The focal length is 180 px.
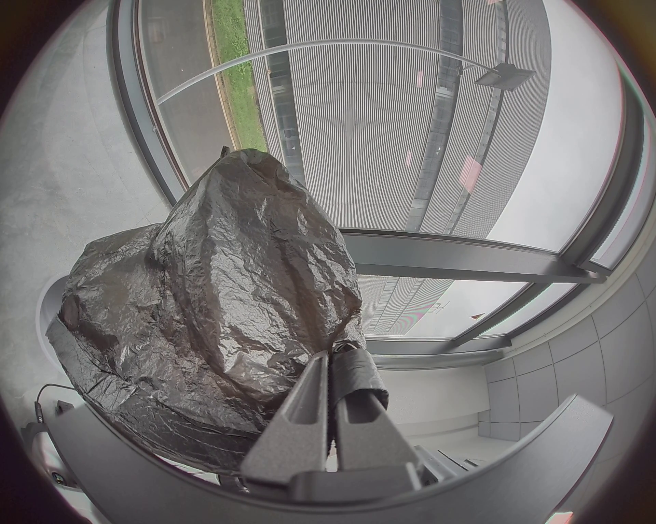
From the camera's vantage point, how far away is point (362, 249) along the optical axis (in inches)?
24.29

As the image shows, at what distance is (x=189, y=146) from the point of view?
0.464 metres

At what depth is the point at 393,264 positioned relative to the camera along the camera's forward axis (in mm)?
575
